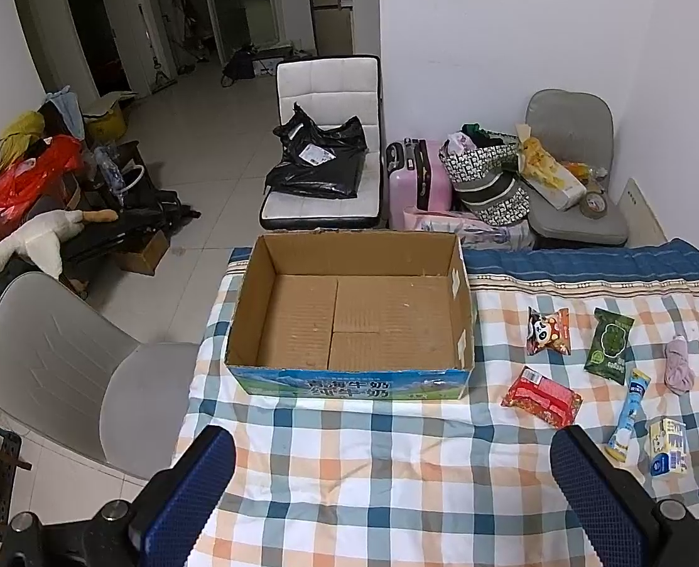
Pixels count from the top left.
From the camera's point of view, is the pink suitcase at (416, 184) more than 70 centimeters away?
=> Yes
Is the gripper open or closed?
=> The gripper is open, with its two fingers wide apart.
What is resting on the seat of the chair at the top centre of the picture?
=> It is a black plastic bag with a white label on it.
depth of the empty open cardboard box at (350, 322)
Report lengths in centimeters. Just the number.
=> 63.3
I need to know if the grey chair at (61, 365) is closer than 32 centimeters to the camera.
=> No
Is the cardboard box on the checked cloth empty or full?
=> The cardboard box is empty.
